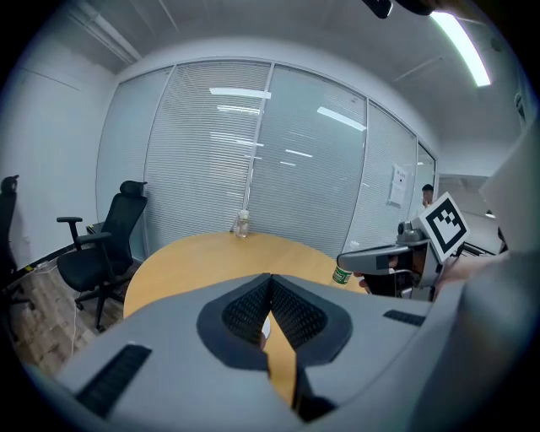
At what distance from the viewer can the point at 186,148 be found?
2.985 feet

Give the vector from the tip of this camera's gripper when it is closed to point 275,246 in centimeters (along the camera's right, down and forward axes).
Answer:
(2.5, 14.8, 67.9)

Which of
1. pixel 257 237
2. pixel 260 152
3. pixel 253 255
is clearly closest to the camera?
pixel 253 255

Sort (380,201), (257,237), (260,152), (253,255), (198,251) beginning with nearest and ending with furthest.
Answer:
(198,251)
(253,255)
(257,237)
(260,152)
(380,201)

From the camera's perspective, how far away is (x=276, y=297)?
0.093 meters

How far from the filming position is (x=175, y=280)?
34.3 cm

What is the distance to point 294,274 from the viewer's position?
52.4 centimetres

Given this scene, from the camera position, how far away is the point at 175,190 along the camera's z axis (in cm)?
97.1

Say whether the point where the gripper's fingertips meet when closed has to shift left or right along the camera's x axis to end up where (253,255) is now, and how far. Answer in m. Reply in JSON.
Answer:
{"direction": "left", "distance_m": 0.095}

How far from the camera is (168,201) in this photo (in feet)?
3.218

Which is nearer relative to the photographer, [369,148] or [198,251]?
[198,251]

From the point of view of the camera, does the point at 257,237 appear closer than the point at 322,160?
Yes

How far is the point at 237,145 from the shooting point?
95.7cm

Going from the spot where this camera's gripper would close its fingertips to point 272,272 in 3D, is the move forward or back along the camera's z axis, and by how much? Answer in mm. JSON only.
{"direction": "forward", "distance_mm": 409}

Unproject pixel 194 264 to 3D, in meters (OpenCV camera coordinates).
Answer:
(-0.309, 0.202, 0.456)

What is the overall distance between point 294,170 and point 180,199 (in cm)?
104.0

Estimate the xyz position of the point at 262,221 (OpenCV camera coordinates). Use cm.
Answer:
(-6.5, 5.6, 109.3)

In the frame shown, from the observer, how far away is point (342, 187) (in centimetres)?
111.0

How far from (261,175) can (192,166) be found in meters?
0.601

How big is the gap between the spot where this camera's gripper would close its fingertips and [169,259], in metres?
0.556

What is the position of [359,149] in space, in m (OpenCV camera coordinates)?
(0.899, -0.663, 1.055)

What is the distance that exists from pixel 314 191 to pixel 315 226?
0.323m

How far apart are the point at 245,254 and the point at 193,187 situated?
2.536 feet

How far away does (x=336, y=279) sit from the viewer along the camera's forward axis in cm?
41.2

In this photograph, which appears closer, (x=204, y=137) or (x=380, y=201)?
(x=204, y=137)

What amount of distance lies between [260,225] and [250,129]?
82.7 cm

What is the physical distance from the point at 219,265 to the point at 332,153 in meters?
1.231
